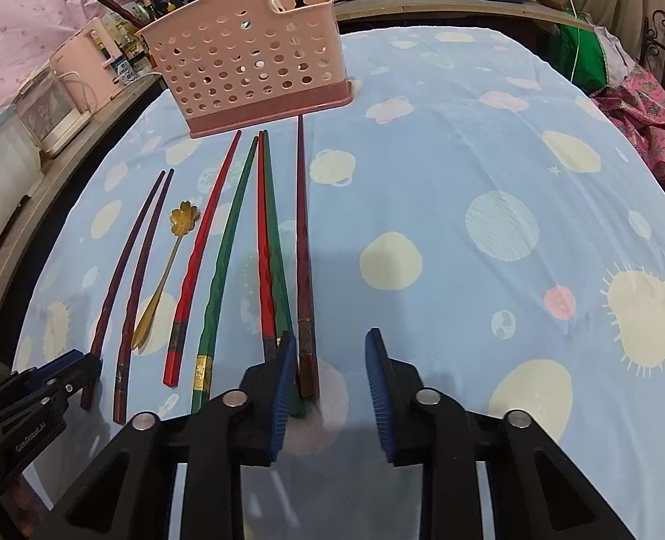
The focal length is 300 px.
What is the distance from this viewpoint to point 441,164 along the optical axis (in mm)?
188

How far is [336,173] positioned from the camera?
0.671ft

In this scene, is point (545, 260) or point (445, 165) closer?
point (545, 260)

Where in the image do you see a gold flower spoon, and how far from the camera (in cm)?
(183, 218), 21.2 cm

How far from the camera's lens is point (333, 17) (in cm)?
19.8

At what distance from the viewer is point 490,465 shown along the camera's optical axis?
0.06 m

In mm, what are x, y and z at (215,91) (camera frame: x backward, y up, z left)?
(-252, 178, 118)

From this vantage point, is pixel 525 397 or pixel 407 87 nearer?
pixel 525 397

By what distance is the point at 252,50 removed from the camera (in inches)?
8.49

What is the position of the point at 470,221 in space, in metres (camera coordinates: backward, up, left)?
(-0.162, 0.028, -0.079)

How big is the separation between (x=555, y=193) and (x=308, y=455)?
0.679 ft

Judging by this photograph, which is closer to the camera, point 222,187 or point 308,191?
point 308,191

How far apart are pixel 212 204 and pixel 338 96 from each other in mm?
157

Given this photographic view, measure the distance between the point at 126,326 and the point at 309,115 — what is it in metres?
0.24

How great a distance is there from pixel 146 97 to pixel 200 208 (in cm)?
53.6

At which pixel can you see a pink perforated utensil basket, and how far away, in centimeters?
[251, 54], 21.7 centimeters

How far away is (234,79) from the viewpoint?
0.24 metres

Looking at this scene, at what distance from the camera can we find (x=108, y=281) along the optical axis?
210mm

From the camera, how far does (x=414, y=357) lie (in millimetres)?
131

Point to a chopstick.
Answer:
[105,1]
